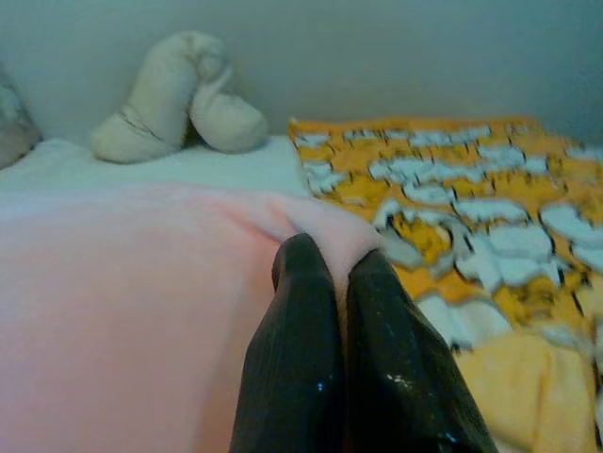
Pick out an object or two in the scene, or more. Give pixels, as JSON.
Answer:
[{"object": "pillow", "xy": [122, 302]}]

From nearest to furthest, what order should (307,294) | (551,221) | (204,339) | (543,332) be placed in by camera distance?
1. (307,294)
2. (204,339)
3. (543,332)
4. (551,221)

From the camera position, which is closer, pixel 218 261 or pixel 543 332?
pixel 218 261

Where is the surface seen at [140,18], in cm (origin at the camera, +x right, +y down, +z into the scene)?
(-42.3, -54.2, 101.4)

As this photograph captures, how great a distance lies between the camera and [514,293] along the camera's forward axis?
1.531 feet

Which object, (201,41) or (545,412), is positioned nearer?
(545,412)

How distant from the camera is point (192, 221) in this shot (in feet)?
0.420

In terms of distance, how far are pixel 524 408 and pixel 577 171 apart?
2.260 ft

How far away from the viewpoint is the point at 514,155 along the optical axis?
2.963 ft

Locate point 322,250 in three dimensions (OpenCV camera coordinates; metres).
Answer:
(0.005, 0.006, 0.087)

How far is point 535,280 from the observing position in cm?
49.0

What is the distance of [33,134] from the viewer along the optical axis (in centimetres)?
113.1

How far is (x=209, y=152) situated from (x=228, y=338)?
3.212 feet

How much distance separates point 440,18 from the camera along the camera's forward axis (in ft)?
3.335

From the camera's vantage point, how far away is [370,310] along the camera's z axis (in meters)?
0.066

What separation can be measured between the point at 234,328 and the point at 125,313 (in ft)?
0.094

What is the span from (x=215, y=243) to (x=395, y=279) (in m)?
0.064

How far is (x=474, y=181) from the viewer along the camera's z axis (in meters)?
0.783
